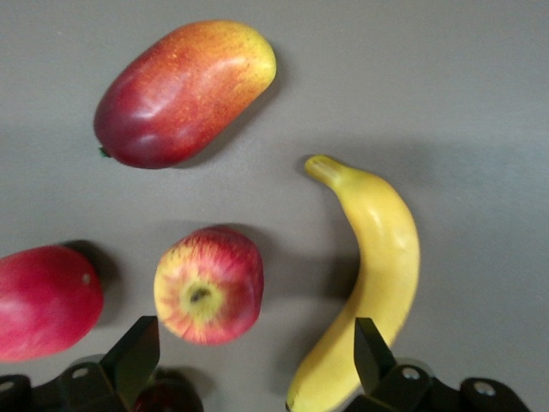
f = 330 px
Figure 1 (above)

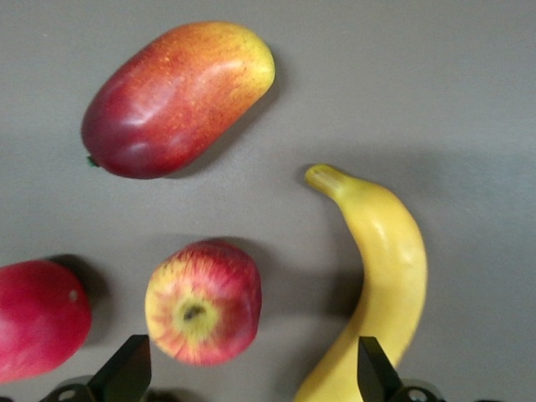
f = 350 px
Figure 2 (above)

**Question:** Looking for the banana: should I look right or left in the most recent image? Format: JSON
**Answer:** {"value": "right"}

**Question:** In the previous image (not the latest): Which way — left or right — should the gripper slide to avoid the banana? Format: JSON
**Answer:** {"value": "left"}

